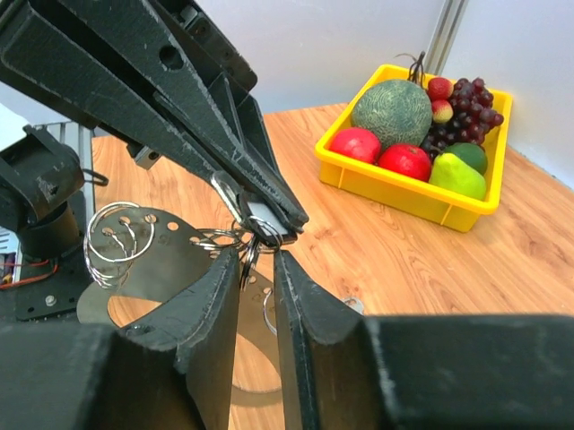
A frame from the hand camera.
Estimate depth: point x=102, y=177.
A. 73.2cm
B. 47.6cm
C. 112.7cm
B.
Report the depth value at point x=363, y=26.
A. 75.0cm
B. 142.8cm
A.
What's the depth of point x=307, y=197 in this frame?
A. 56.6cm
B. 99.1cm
A.
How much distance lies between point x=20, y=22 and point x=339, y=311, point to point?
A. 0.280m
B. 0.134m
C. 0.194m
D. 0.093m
B.
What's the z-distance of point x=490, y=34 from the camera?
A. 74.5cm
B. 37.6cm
A.
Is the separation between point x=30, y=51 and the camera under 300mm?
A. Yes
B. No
A.
